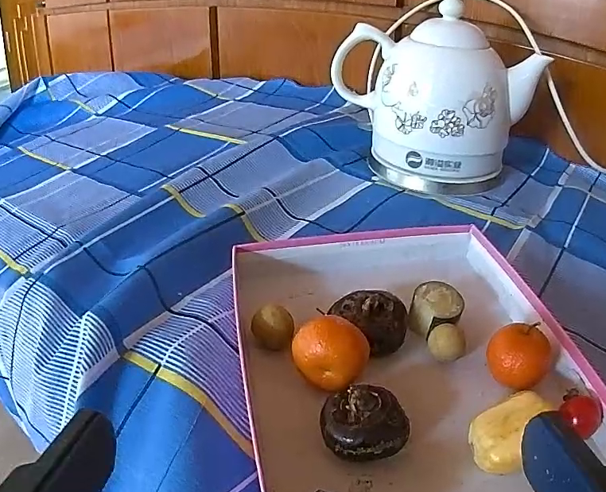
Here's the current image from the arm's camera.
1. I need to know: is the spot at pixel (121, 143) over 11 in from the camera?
yes
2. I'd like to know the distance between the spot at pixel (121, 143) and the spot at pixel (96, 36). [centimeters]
67.6 cm
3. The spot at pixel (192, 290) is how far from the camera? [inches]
13.9 in
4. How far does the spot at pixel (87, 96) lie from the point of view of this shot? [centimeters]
79.2 cm
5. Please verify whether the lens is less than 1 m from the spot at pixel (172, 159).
yes
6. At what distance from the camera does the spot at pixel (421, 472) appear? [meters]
0.221 m
